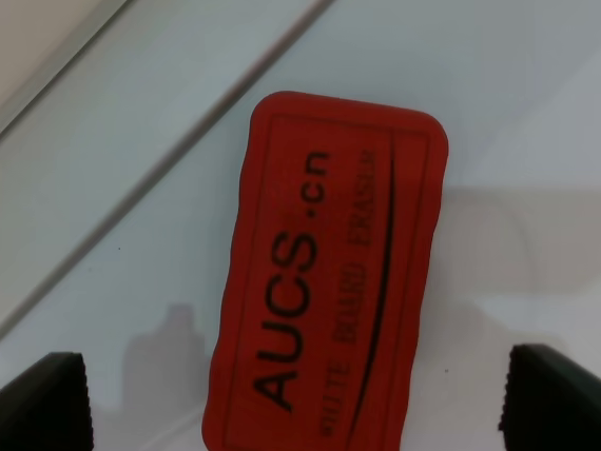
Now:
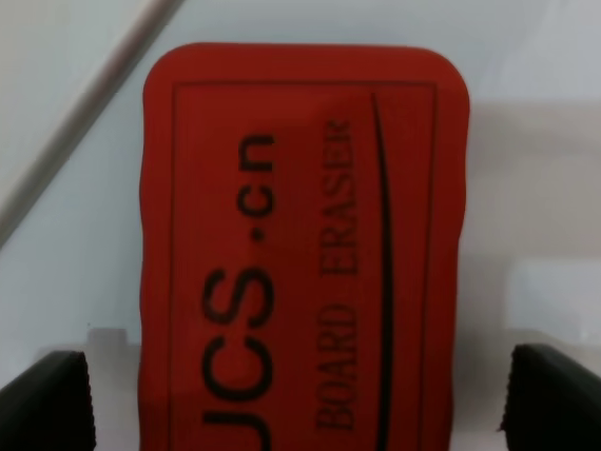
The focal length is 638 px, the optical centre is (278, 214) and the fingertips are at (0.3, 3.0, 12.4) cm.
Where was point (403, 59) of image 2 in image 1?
[411, 117]
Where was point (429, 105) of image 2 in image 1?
[424, 147]
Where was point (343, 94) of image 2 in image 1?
[373, 134]
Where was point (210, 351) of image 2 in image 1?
[272, 283]
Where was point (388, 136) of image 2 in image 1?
[398, 163]
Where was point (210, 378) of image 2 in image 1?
[269, 300]
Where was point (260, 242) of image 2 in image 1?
[312, 218]
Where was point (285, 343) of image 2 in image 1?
[320, 283]
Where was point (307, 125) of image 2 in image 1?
[350, 151]
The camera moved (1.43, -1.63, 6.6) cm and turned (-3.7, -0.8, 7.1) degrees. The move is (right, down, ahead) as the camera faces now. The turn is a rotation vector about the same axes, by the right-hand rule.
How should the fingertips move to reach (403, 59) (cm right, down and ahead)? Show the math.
In image 1: (411, 117)
Lens distortion: small
With the camera's turn undone = (411, 117) rotated by (3.7, 0.8, -7.1) degrees = (406, 58)
Shift in x = 406 − 403 = 3 px, too small to triangulate
Estimated depth ≈ 10.5 cm
Right of the camera = (x − centre x) × depth ÷ focal length = (403 − 278) × 10.5 ÷ 638 = 2.1 cm
Down from the camera = (y − centre y) × depth ÷ focal length = (59 − 214) × 10.5 ÷ 638 = -2.6 cm
From the fingertips = (right, down, depth) − fingertips = (2.1, -2.6, 10.5) − (0.3, 3.0, 12.4) = (1.8, -5.6, -1.9) cm
Would the fingertips close on that exact spot? no
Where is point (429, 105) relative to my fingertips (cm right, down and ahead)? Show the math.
In image 1: (424, 147)
Lens distortion: small
With the camera's turn undone = (424, 147) rotated by (3.7, 0.8, -7.1) degrees = (423, 86)
Shift in y = 86 − 105 = -19 px
Pixels from centre = 86 − 214 = -128 px
Depth = (focal length × move down − pixels from centre × move ahead) ÷ shift = (638 × (-1.63) − (-128) × 6.6) ÷ (-19) = (-1039.94 − (-844.8)) ÷ (-19) = -195.14 ÷ (-19) = 10.3 cm
Right of the camera = (x − centre x) × depth ÷ focal length = (429 − 278) × 10.3 ÷ 638 = 2.4 cm
Down from the camera = (y − centre y) × depth ÷ focal length = (105 − 214) × 10.3 ÷ 638 = -1.8 cm
From the fingertips = (right, down, depth) − fingertips = (2.4, -1.8, 10.3) − (0.3, 3.0, 12.4) = (2.1, -4.8, -2.1) cm
Would the fingertips close on that exact spot? no
